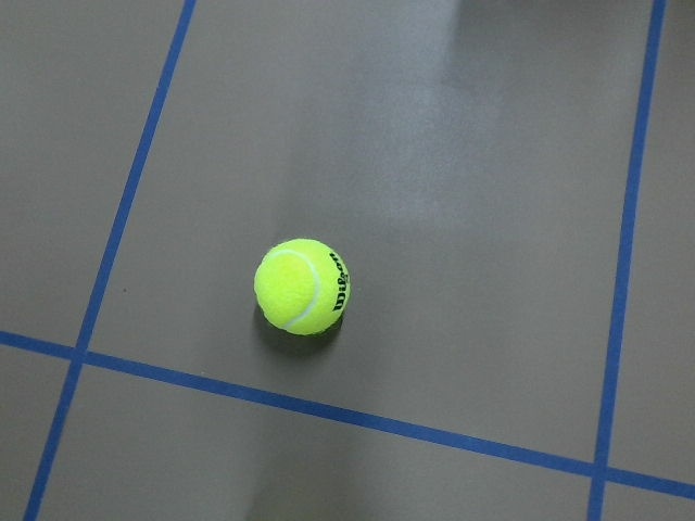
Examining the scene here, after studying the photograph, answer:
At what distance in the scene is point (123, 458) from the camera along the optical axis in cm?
37.9

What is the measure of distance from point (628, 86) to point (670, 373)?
9.25 inches

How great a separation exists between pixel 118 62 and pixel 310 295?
0.935 ft

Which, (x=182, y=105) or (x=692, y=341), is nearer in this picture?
(x=692, y=341)

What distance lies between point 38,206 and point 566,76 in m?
0.456

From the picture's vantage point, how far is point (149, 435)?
1.250 feet

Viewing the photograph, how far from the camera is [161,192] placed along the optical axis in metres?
0.416

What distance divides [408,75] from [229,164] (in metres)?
0.170

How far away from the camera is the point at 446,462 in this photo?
37.0 centimetres

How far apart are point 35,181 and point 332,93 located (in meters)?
0.262

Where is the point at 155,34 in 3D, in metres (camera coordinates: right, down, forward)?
(-0.170, -0.199, 0.443)

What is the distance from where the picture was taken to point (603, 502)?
0.361m

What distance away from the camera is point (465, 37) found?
0.431m

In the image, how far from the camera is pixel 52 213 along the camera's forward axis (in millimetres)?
416

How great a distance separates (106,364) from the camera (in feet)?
1.286

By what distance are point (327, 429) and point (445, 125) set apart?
262mm

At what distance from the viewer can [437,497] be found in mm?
366

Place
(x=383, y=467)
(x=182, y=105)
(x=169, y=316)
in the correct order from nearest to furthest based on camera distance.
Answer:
(x=383, y=467) < (x=169, y=316) < (x=182, y=105)

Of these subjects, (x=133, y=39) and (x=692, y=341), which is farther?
(x=133, y=39)

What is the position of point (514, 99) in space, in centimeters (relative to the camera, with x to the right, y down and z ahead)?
(13.9, -13.4, 41.9)

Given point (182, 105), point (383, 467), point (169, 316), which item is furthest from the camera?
point (182, 105)

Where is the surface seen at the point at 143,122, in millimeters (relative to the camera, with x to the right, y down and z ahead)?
(-174, -117, 428)
